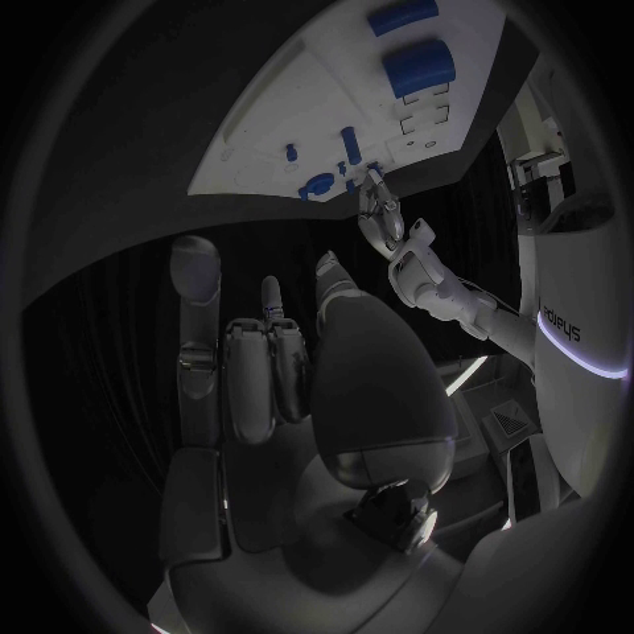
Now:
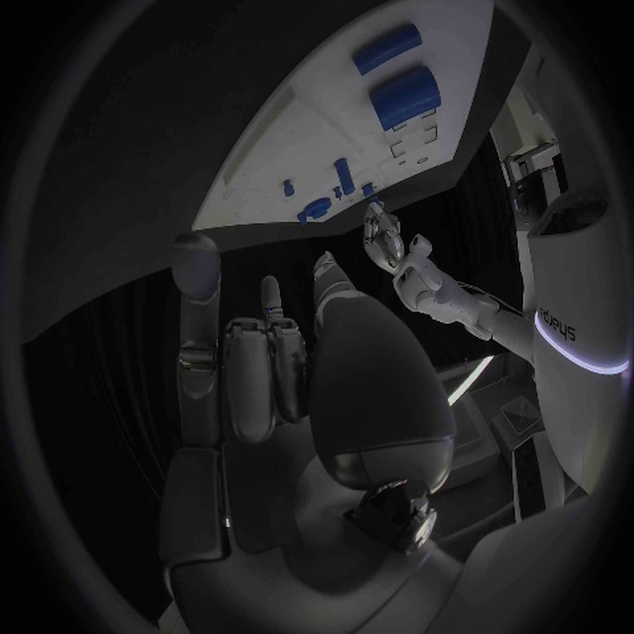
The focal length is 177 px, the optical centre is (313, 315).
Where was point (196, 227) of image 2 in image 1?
[191, 191]
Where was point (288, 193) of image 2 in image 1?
[290, 158]
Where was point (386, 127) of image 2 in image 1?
[398, 94]
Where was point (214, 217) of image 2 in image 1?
[211, 182]
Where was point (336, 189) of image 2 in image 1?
[340, 165]
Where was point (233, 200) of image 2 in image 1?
[232, 163]
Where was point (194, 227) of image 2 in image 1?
[190, 191]
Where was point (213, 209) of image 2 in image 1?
[210, 172]
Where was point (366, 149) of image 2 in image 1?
[374, 123]
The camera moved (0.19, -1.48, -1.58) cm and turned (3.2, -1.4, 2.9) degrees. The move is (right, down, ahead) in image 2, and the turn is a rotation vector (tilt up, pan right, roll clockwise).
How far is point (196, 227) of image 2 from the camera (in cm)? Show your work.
Match in image 1: (191, 191)
Lens distortion: too large to triangulate
Estimated depth: about 22.5 cm
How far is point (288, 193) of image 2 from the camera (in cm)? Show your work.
Match in image 1: (290, 158)
Lens distortion: too large to triangulate
Estimated depth: about 20.3 cm
